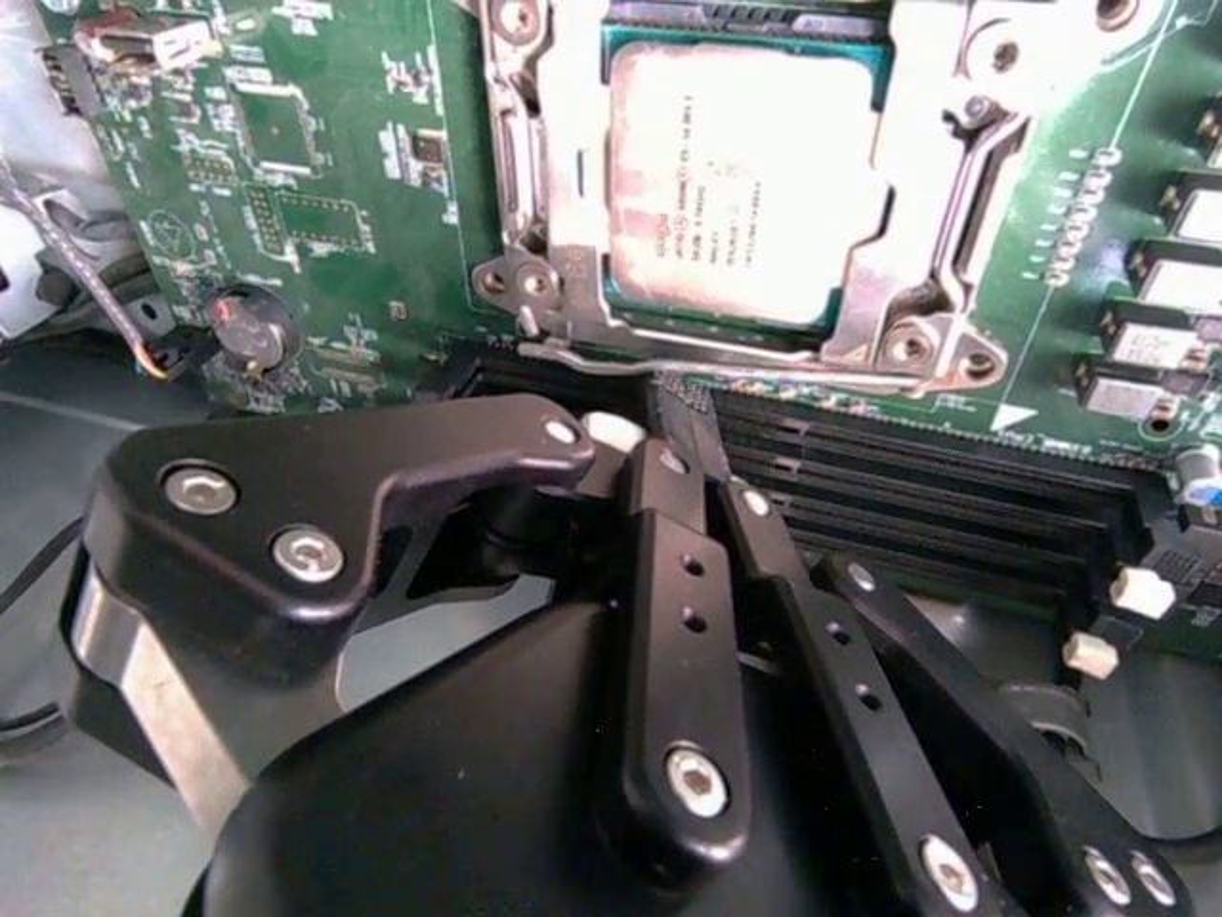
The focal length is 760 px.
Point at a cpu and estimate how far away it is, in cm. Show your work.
Location: (749, 182)
Endpoints: (610, 181), (881, 190)
Apparent size = sqrt((881 - 610)**2 + (190 - 181)**2) = 271 px
Real size ~ 4.3 cm
Depth = focal length * real size / apparent size = 760 * 4.3 / 271 = 12.1 cm
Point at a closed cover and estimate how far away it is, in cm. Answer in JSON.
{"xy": [917, 287], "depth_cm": 12.4}
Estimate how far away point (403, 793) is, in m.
0.06
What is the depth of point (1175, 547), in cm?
12.4
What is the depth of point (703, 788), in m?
0.06
